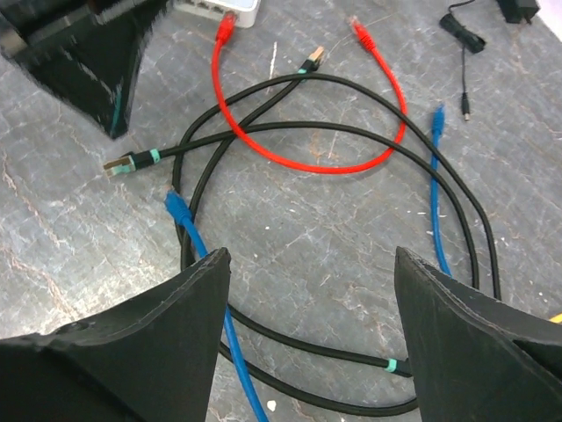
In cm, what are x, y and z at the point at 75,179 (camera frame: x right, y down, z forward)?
(-16.5, -2.5, 32.0)

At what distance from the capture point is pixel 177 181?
0.327m

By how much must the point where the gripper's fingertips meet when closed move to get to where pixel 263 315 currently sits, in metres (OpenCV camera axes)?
(-0.025, 0.064, 0.151)

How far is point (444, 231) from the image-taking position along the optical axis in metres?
0.348

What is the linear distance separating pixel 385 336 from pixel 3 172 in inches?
13.00

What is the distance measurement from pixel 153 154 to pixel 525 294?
0.358 metres

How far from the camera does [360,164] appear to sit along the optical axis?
0.354m

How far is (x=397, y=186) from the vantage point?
0.359 meters

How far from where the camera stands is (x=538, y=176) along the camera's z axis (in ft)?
1.274

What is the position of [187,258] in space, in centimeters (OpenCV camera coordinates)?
(-7.3, 3.7, 30.6)

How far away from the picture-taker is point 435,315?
0.307 feet

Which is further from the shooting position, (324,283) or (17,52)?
(324,283)

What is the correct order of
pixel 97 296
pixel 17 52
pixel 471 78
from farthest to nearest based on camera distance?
pixel 471 78
pixel 97 296
pixel 17 52

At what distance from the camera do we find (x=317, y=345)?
0.955 ft

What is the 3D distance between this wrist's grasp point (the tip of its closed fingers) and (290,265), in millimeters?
170

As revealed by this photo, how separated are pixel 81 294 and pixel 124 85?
0.505 ft

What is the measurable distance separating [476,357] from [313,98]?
345 millimetres

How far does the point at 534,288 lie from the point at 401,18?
0.338 meters

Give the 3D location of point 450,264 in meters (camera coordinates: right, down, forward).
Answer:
(0.157, 0.049, 0.336)

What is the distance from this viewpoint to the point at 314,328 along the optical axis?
0.985ft

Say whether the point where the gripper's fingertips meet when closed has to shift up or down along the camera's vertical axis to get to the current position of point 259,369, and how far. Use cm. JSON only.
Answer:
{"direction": "down", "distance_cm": 9.9}

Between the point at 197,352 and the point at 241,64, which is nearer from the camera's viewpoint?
the point at 197,352

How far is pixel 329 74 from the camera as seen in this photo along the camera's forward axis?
1.305 ft

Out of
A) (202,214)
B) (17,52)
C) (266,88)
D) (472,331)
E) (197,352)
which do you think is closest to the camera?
(472,331)

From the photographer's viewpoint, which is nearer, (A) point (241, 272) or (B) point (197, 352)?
(B) point (197, 352)

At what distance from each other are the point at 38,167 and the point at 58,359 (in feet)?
1.045

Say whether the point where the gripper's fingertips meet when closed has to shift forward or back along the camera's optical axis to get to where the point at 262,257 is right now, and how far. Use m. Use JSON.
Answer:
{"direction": "forward", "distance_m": 0.167}
